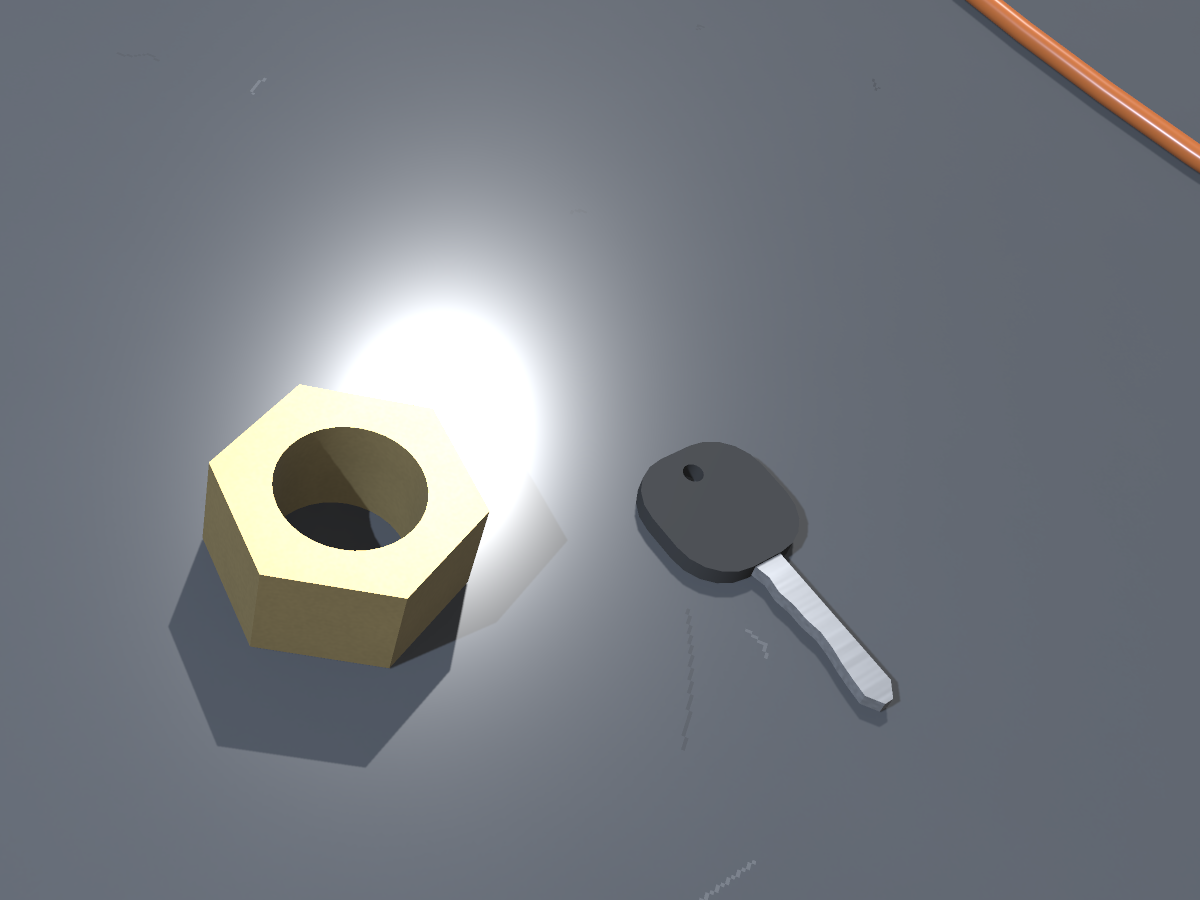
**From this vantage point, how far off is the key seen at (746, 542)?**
290 millimeters

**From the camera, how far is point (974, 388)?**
335 millimeters

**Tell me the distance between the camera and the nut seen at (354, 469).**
272 millimeters

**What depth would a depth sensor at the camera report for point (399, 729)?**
254 millimeters

